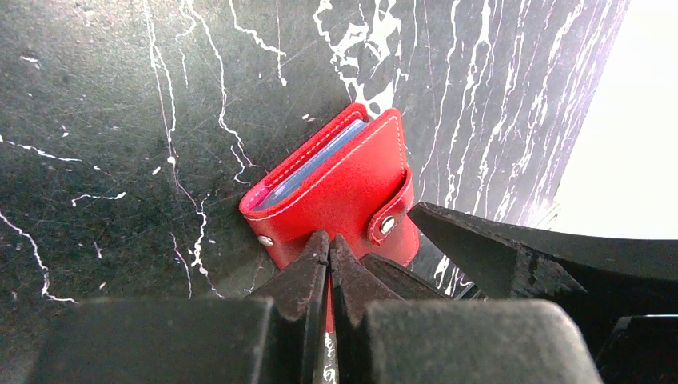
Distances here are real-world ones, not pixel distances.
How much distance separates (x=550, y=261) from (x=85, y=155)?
157 mm

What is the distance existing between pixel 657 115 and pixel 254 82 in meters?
0.61

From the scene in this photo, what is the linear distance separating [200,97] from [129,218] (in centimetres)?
4.3

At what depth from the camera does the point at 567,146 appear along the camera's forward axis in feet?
1.64

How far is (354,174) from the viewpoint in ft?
0.48

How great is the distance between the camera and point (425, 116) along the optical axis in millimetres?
201

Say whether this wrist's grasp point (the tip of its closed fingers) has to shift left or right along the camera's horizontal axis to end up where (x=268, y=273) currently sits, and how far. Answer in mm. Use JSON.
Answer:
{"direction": "left", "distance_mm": 27}

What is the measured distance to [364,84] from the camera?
0.15 metres

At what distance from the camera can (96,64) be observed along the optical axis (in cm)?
8.5

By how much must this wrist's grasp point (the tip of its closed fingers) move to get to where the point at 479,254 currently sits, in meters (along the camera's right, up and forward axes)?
(0.069, -0.009, 0.007)

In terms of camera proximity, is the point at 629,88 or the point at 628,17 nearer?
the point at 628,17

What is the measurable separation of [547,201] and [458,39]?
457mm

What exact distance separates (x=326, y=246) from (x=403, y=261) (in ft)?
0.29

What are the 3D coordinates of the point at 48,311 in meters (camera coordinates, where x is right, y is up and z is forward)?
(-0.082, -0.034, 0.099)

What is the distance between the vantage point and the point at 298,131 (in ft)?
0.46

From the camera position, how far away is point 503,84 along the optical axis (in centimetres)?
26.0

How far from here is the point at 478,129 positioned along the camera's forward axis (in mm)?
259

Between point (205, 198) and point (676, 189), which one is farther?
point (676, 189)

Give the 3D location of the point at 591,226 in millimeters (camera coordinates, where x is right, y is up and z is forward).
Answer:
(448, -54, 592)

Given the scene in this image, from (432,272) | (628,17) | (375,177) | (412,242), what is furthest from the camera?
(628,17)

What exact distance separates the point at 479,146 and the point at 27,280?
0.900 ft

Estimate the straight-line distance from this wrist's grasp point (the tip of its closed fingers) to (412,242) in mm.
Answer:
71

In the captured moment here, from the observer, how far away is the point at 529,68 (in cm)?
28.6

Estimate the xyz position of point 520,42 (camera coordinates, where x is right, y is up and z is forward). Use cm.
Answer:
(13.9, 11.3, 25.4)

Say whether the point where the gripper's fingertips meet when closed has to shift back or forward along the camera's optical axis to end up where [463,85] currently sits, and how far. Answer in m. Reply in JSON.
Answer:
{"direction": "forward", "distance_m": 0.069}

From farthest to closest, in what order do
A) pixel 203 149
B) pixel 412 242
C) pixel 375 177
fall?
pixel 412 242 > pixel 375 177 > pixel 203 149
